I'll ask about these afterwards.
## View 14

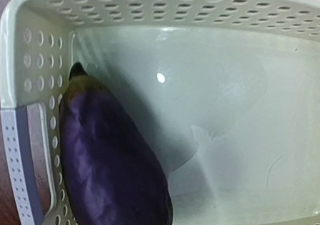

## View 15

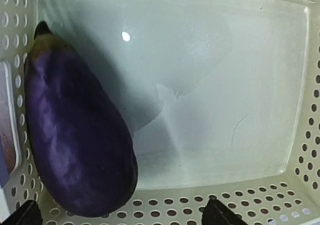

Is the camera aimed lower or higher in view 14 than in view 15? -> higher
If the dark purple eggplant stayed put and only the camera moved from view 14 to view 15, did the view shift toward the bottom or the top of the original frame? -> the bottom
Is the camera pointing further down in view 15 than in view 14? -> yes
